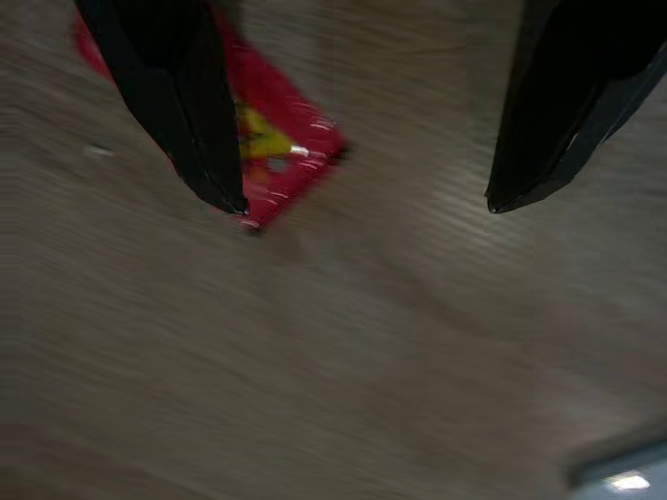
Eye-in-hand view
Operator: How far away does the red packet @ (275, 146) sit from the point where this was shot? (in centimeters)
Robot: ~11.3cm.
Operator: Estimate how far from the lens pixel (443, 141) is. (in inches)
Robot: ~4.2in.
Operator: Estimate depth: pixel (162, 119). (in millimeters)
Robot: ~71mm.
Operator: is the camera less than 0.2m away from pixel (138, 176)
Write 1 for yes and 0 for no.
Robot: 1
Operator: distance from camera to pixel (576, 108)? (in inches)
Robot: ~2.7in.
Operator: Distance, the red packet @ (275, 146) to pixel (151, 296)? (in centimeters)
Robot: ~8.0cm.
